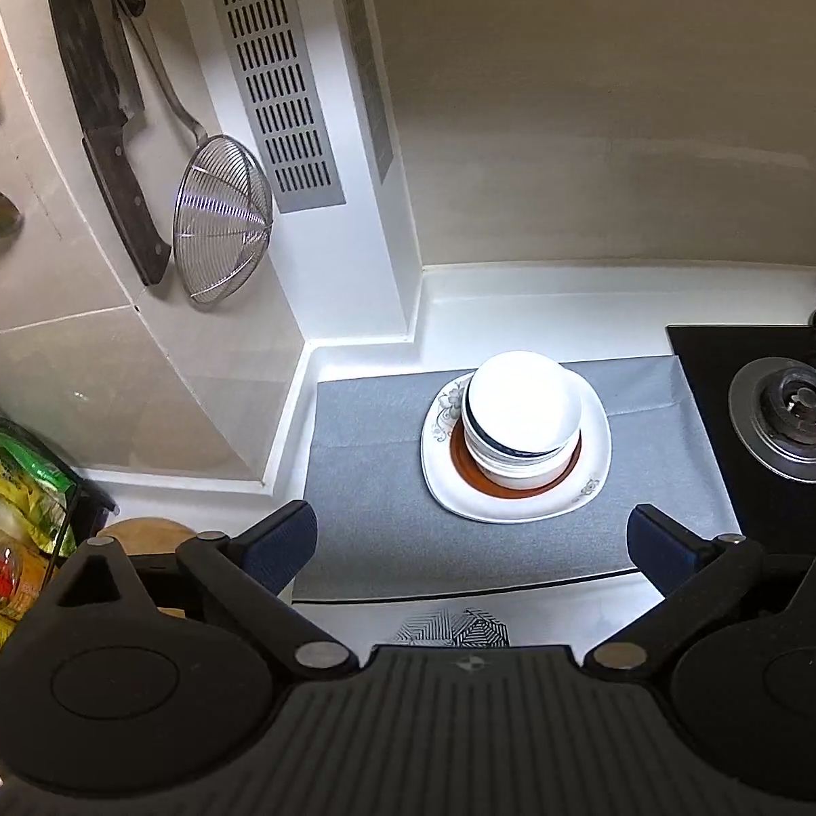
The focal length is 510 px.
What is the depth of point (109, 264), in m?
0.29
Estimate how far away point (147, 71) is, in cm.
28.1
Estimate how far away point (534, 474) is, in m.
0.52
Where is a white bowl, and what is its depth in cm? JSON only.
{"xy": [524, 401], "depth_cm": 51.4}
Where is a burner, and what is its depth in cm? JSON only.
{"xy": [791, 416], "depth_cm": 55.4}
